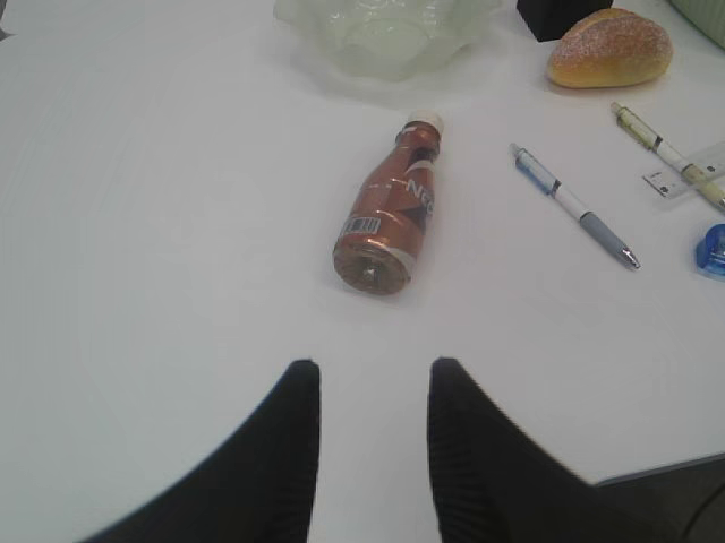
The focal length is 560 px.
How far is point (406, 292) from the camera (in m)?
0.406
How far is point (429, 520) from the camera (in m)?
0.315
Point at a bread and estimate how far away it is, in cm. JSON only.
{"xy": [615, 48], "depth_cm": 49.3}
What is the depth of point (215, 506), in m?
0.068
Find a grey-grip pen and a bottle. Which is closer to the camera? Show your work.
Grey-grip pen: at (527, 163), depth ≈ 47.0 cm
Bottle: at (378, 243), depth ≈ 36.5 cm
Comparison: 36.5 < 47.0
Closer: bottle
